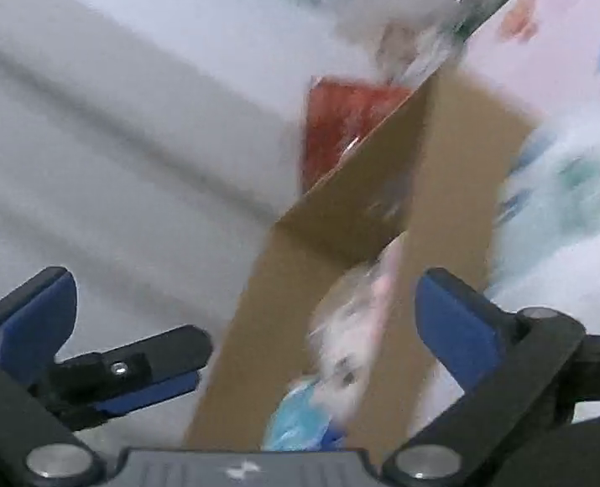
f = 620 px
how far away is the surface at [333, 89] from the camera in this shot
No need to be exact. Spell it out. one hundred sixty-seven centimetres
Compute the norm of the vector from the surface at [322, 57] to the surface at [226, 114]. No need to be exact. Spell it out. forty-one centimetres
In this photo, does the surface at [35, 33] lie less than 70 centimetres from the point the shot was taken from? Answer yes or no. no
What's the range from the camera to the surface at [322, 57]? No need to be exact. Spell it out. one hundred ninety-three centimetres
